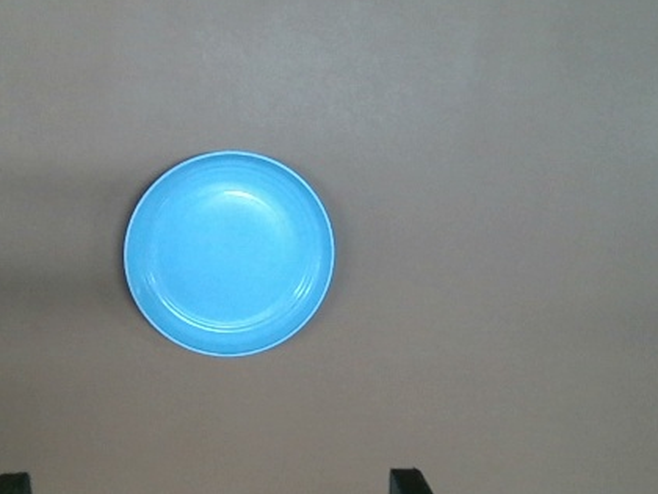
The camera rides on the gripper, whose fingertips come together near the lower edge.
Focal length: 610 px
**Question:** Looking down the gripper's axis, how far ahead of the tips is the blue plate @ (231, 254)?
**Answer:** ~42.9 centimeters.

